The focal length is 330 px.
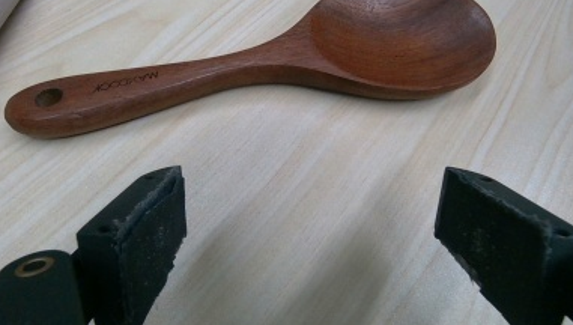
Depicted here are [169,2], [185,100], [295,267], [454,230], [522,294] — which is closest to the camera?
[522,294]

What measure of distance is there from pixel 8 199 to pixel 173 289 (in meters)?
0.071

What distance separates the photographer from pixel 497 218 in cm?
7.3

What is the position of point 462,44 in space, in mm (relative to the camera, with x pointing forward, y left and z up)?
(154, -83, 56)

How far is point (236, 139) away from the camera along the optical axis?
135mm

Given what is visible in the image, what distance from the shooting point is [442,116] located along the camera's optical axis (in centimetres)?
15.0

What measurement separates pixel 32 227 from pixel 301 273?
0.315ft

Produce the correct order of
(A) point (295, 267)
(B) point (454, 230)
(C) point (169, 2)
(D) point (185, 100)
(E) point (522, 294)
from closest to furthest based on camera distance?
(E) point (522, 294) → (B) point (454, 230) → (A) point (295, 267) → (D) point (185, 100) → (C) point (169, 2)

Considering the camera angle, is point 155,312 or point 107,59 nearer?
point 155,312

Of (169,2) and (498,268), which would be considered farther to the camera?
(169,2)

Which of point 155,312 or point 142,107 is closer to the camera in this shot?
point 155,312

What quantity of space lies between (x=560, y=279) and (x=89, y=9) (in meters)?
0.206

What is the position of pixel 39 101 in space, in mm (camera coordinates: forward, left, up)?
(123, 95, 23)

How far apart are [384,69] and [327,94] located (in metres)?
0.027

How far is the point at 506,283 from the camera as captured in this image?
71 millimetres

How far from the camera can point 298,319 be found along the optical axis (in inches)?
4.21

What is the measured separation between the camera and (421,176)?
0.135 meters

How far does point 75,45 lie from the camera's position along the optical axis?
0.492 ft

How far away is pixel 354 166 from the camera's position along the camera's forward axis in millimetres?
134

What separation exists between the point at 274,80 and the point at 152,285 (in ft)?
0.325

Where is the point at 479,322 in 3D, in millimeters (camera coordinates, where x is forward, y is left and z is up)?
(112, -66, -55)

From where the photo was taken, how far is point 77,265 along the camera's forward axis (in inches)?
2.42

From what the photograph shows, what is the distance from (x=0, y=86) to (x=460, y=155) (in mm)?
201
